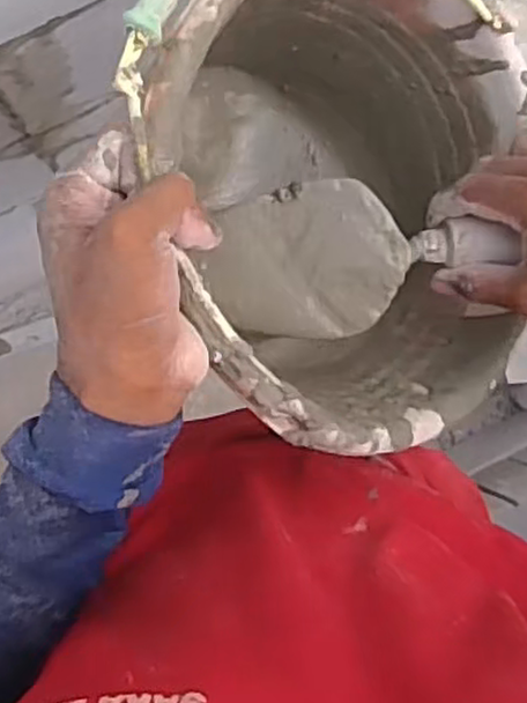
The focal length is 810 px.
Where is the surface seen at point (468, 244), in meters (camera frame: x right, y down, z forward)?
(0.115, -0.060, 0.456)

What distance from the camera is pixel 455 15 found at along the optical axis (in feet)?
1.466

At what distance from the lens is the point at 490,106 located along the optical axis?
19.42 inches

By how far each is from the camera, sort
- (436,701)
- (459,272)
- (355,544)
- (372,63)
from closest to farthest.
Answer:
(436,701) → (355,544) → (459,272) → (372,63)

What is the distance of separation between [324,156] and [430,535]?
28.3cm

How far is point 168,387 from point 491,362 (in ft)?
0.809

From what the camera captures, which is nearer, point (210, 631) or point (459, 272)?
point (210, 631)

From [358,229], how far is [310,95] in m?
0.170

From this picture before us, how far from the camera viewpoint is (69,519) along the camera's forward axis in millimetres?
355

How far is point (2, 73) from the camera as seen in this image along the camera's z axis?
0.541 meters

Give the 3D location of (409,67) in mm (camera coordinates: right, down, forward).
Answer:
(92, -179, 504)

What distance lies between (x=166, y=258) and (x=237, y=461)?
0.216 metres

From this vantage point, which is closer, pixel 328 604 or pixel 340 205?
pixel 328 604

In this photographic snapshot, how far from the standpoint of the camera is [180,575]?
38.8 cm

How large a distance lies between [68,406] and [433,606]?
0.184 meters

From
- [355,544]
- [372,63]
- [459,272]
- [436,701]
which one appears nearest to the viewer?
[436,701]

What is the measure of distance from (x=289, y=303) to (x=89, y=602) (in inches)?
7.41

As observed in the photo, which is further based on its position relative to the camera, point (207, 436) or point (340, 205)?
point (207, 436)

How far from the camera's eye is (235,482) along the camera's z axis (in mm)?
482

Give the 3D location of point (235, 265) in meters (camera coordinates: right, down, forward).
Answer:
(-0.016, -0.048, 0.445)

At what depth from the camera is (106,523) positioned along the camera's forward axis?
36.5 centimetres

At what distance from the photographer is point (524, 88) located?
476mm

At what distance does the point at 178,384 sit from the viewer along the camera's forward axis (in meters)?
0.348
